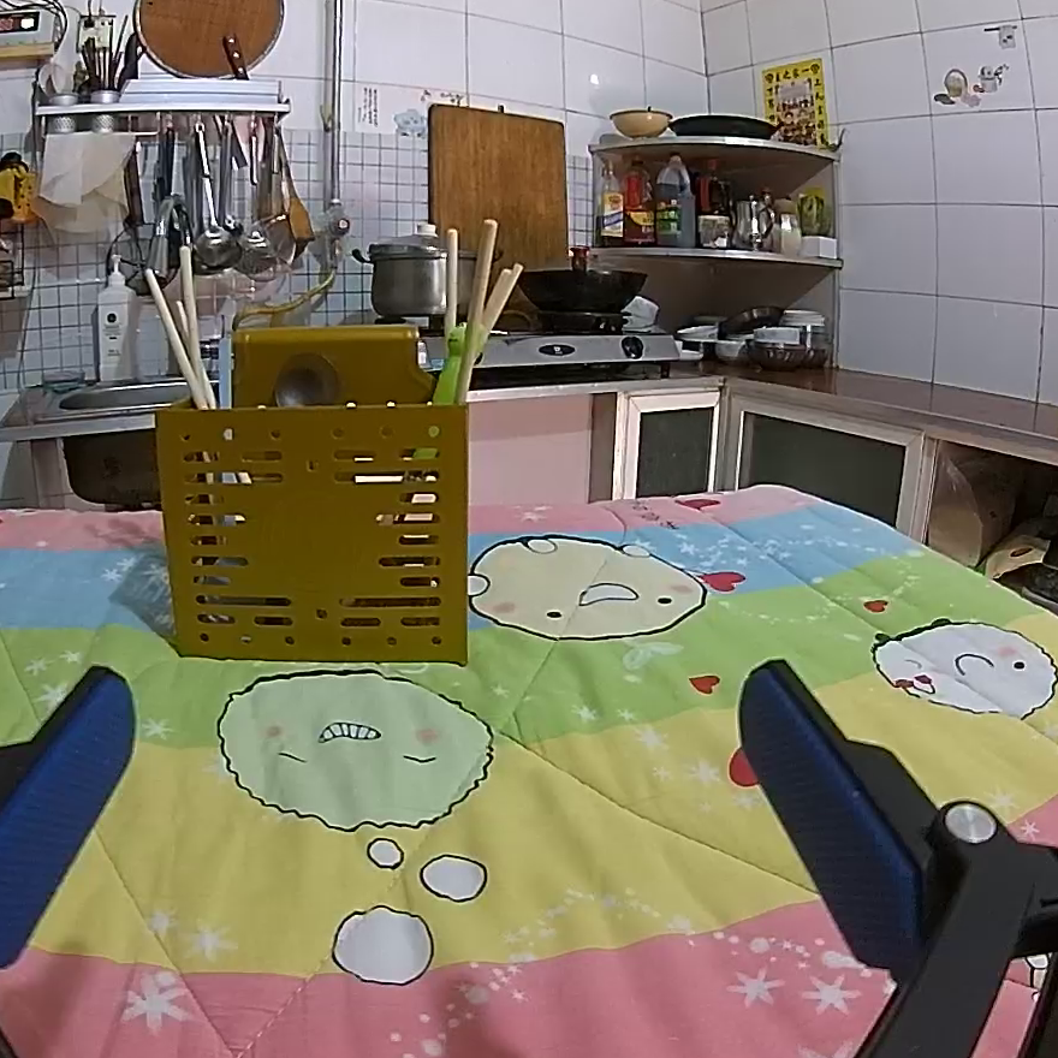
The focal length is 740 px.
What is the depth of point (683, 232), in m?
1.98
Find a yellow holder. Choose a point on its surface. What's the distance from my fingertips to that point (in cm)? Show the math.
Where the fingertips would meet: pixel (438, 654), depth ≈ 12.9 cm
Yellow holder: pixel (313, 532), depth ≈ 35.0 cm
Ahead = object depth - fingertip depth = 35.0 - 12.9 = 22.1 cm
Right of the fingertips ≈ -5.8 cm
Down from the fingertips ≈ 0.2 cm
Straight-line distance = √(ahead² + right² + down²) = √(22.1² + (-5.8)² + 0.2²) = 22.8 cm
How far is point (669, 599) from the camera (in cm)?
40.1
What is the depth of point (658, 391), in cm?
157.5
